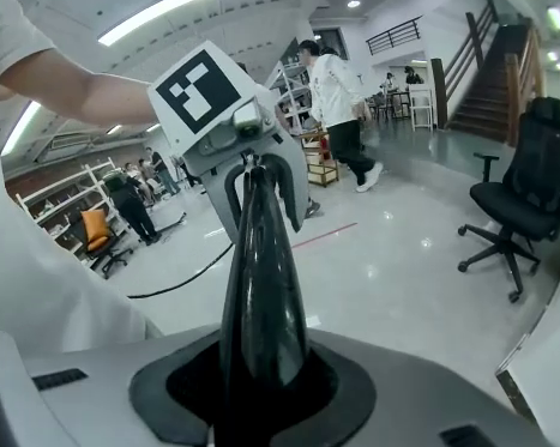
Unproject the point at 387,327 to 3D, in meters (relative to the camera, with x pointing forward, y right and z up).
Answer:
(0.813, 0.586, -0.537)

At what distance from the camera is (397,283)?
100.9 cm

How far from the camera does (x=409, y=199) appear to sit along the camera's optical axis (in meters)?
1.681

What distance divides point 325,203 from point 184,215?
8.465 feet

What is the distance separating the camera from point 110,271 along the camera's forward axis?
7.038ft

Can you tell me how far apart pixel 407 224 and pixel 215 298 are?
1.689 metres

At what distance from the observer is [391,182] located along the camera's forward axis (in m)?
2.056

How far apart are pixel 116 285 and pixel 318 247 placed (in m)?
2.549

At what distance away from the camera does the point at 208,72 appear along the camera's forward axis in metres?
0.126

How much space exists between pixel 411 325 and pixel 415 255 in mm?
527

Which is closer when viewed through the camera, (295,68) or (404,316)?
(404,316)

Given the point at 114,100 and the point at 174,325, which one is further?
the point at 114,100

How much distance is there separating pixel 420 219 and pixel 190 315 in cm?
205.2

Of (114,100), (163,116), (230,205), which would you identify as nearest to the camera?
(163,116)

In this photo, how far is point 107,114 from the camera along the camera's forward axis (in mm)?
2840

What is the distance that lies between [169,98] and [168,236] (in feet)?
9.708

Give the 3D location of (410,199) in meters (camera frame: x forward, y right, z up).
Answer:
(1.672, 1.334, 0.255)

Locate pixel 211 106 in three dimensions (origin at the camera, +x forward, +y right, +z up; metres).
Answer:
(0.140, -0.058, 0.107)

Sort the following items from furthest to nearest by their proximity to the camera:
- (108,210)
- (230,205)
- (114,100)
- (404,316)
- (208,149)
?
(108,210) > (114,100) > (404,316) > (230,205) > (208,149)

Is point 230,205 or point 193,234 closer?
point 230,205

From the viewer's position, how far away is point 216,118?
147 millimetres

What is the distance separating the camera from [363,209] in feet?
5.803

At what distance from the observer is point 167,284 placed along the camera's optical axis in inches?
61.39
